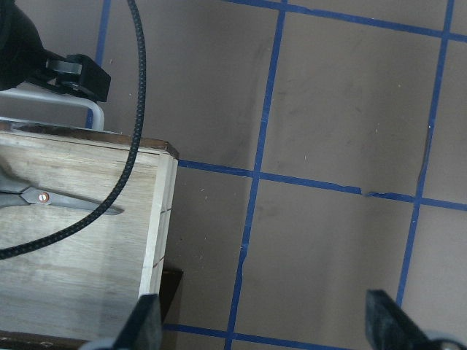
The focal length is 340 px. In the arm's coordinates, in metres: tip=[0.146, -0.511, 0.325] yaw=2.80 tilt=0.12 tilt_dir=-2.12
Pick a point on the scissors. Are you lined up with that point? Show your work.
Scissors: pixel (17, 192)
Spot straight below the gripper: (240, 219)
Error right in the image ≈ -0.243 m
Error up in the image ≈ 0.046 m
Image right, in the arm's axes = (cos(yaw), sin(yaw)) = (cos(2.80), sin(2.80)) = (-0.942, 0.335)
Image up, in the arm's axes = (-sin(yaw), cos(yaw)) = (-0.335, -0.942)
Move = error right · image right + error up · image up = -0.243 · (-0.942, 0.335) + 0.046 · (-0.335, -0.942) = (0.213, -0.125) m
Goal = tip + move = (0.146, -0.511) + (0.213, -0.125) = (0.359, -0.636) m
Length of the move = √(0.213² + (-0.125)²) = 0.247 m
Lined up (within 0.02 m)? 0.247 ≥ 0.02, so no
